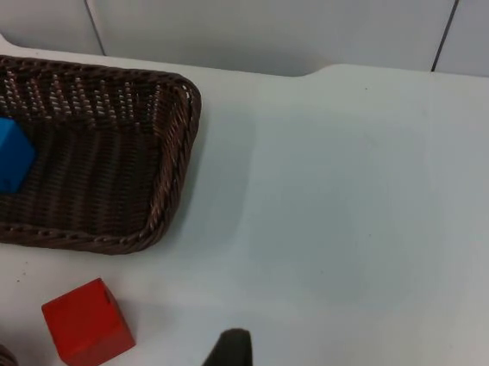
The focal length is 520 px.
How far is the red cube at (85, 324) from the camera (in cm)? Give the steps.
Real size ≈ 6.4 cm
Opposite edges: (70, 292), (104, 362)
Size in pixels = √((104 − 70)² + (362 − 292)²) = 78 px
Distance = focal length × real size ÷ size in pixels = 520 × 6.4 ÷ 78 = 42.7 cm
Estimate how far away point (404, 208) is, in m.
0.514
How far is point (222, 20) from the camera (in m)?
0.585
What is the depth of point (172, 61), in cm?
64.8
